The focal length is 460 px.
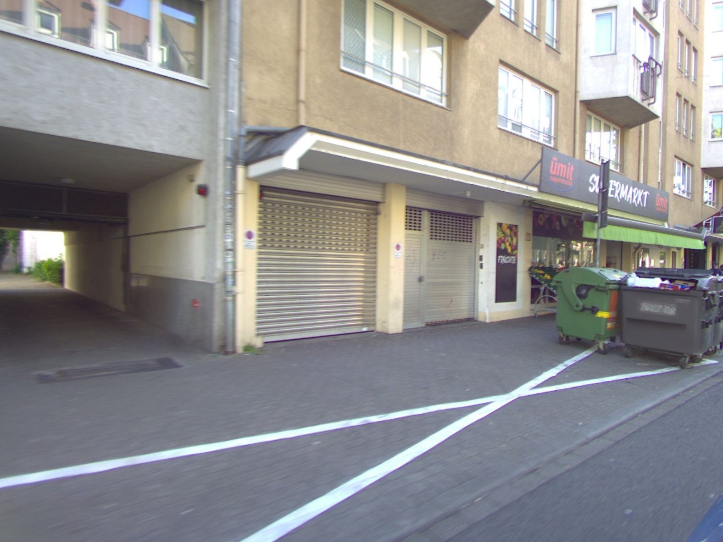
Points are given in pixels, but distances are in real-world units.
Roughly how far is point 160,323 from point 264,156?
4.51m

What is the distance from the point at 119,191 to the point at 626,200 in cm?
1399

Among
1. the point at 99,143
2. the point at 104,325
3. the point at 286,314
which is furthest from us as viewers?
the point at 104,325

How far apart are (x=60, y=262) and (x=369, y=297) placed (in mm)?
18552

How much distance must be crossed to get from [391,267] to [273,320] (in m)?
2.63

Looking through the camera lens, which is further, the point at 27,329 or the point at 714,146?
the point at 714,146

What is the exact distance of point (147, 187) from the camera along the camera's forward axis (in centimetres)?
995

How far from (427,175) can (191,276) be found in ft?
15.1

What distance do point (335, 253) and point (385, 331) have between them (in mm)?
1858

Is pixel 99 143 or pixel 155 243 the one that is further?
pixel 155 243

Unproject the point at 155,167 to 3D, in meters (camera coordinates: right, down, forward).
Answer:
(-3.64, -1.77, 8.16)

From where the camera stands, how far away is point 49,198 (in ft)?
33.6

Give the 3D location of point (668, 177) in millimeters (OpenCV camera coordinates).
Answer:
(13370, -3925, 19463)

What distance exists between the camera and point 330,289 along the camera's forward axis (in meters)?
8.77

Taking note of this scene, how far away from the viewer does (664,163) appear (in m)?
19.5

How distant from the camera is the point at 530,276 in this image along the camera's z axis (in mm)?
12549

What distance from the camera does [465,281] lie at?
1147 cm

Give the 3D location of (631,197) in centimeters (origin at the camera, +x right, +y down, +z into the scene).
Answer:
(831, -218, 1378)

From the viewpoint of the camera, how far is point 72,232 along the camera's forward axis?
61.8 feet

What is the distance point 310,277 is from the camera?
8.50 metres

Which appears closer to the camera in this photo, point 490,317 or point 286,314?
point 286,314

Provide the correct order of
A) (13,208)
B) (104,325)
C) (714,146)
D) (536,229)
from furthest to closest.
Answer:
1. (714,146)
2. (536,229)
3. (13,208)
4. (104,325)

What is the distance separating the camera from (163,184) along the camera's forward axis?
8995 millimetres
